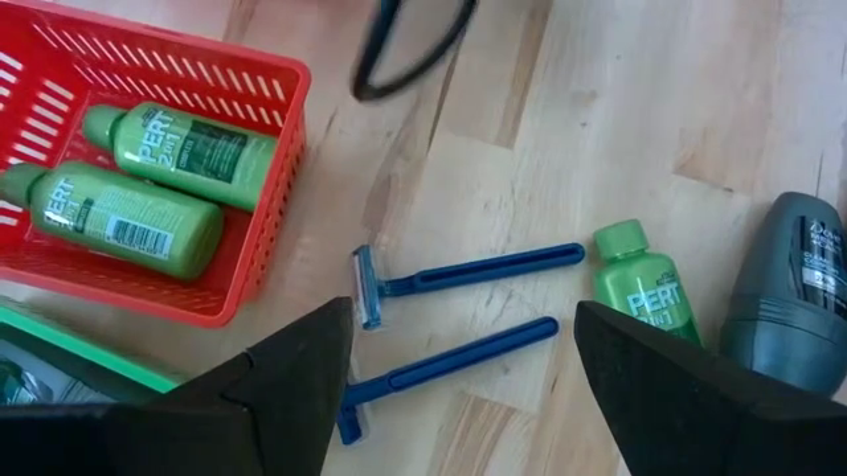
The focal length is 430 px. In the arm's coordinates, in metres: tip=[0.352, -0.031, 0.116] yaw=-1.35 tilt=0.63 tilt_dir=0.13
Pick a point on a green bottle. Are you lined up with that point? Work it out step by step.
Green bottle: at (646, 286)
Where the gripper would land if lowered straight down: (436, 340)
Error right in the image ≈ 0.094 m
Error up in the image ≈ 0.022 m
Image right, in the arm's axes = (cos(yaw), sin(yaw)) = (cos(-1.35), sin(-1.35)) = (0.219, -0.976)
Image up, in the arm's axes = (-sin(yaw), cos(yaw)) = (0.976, 0.219)
Move = error right × image right + error up × image up = 0.094 × (0.219, -0.976) + 0.022 × (0.976, 0.219) = (0.042, -0.087) m
Target = tip + move = (0.352, -0.031) + (0.042, -0.087) = (0.394, -0.118) m
Distance to move = √(0.042² + (-0.087)²) = 0.097 m
Lined up (within 0.02 m)? 0.097 ≥ 0.02, so no
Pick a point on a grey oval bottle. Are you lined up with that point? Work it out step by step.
Grey oval bottle: at (792, 298)
Where the gripper would land if lowered straight down: (436, 340)
Error right in the image ≈ 0.151 m
Error up in the image ≈ 0.014 m
Image right, in the arm's axes = (cos(yaw), sin(yaw)) = (cos(-1.35), sin(-1.35)) = (0.219, -0.976)
Image up, in the arm's axes = (-sin(yaw), cos(yaw)) = (0.976, 0.219)
Move = error right × image right + error up × image up = 0.151 × (0.219, -0.976) + 0.014 × (0.976, 0.219) = (0.047, -0.144) m
Target = tip + move = (0.352, -0.031) + (0.047, -0.144) = (0.399, -0.175) m
Distance to move = √(0.047² + (-0.144)²) = 0.151 m
Lined up (within 0.02 m)? 0.151 ≥ 0.02, so no
